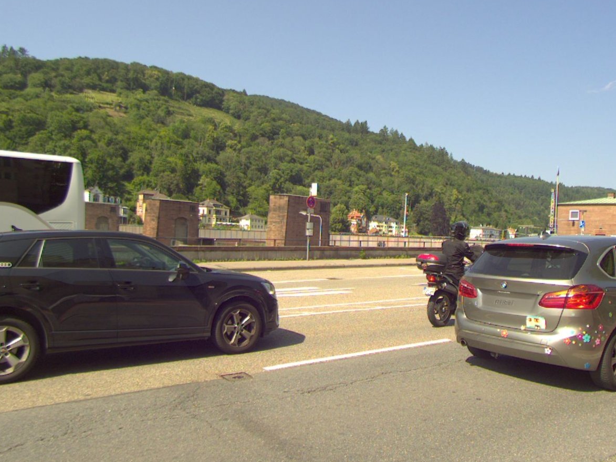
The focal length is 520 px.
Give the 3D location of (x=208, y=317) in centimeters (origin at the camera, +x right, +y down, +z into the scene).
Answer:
(-123, 104, 647)

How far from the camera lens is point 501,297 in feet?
18.0

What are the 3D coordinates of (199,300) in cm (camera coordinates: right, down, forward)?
(-132, 81, 631)

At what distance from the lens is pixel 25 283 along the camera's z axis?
543 centimetres

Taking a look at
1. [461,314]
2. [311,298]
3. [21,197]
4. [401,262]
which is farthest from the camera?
[401,262]

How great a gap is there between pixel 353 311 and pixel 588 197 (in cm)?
7015

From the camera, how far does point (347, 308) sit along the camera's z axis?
10.4m

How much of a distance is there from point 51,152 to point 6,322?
986cm

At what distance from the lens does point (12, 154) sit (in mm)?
13273

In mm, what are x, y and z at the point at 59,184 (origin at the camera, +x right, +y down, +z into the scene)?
(-6549, -1169, 13798)

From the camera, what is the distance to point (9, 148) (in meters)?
13.2

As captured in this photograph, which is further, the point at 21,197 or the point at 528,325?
the point at 21,197

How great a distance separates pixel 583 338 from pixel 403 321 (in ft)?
13.4

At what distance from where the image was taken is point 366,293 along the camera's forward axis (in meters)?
13.1

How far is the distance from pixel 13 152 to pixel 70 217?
2031mm

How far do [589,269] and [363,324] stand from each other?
13.4ft

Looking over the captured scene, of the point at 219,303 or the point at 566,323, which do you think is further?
the point at 219,303

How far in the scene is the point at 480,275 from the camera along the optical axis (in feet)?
18.9

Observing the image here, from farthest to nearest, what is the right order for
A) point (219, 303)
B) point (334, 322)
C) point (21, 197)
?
point (21, 197)
point (334, 322)
point (219, 303)

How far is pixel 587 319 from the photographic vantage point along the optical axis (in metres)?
4.96

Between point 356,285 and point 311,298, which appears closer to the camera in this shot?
point 311,298

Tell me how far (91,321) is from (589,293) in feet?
16.8

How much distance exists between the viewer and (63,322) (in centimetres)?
561
